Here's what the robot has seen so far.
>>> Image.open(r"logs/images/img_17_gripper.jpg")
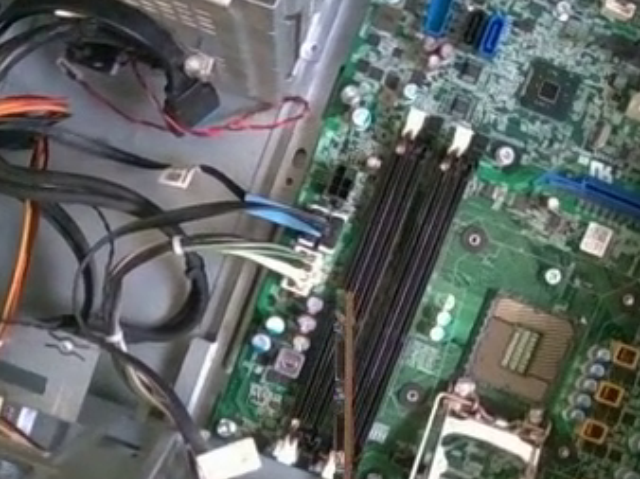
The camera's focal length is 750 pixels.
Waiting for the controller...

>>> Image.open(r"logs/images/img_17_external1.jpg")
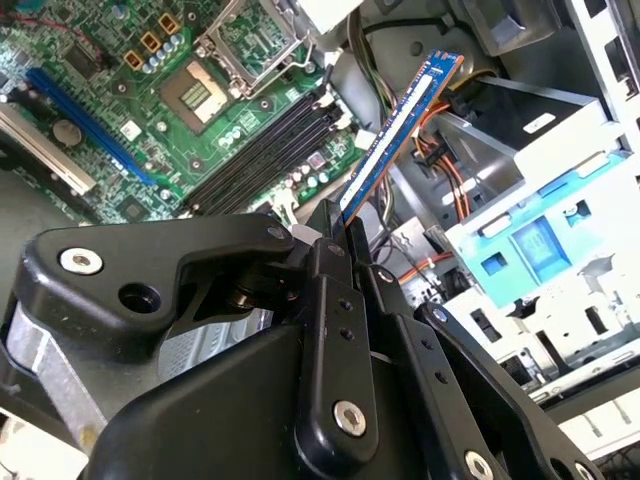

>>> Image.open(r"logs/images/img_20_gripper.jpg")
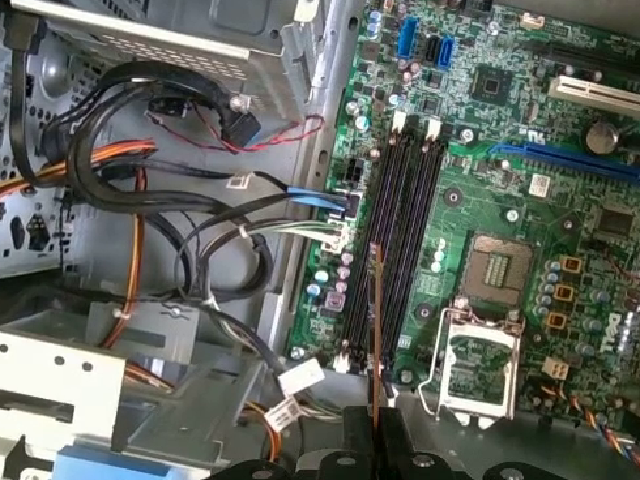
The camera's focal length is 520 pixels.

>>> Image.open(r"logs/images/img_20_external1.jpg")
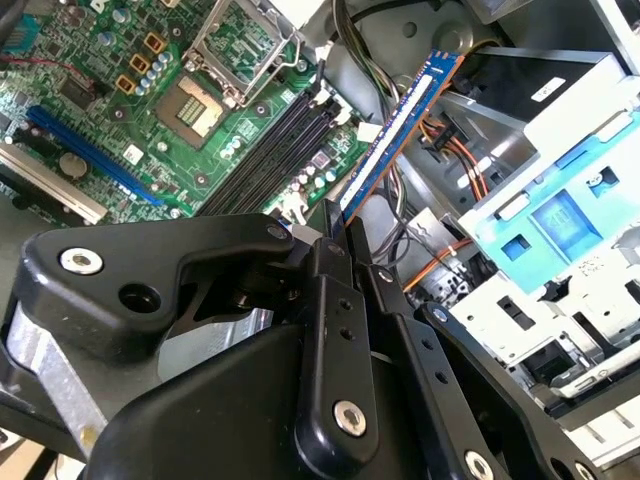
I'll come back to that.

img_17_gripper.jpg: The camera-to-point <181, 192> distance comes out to 33.6 cm.
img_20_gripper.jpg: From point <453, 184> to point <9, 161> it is 24.4 cm.
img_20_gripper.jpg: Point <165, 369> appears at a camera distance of 33.6 cm.
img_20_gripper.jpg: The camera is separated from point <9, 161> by 25.8 cm.
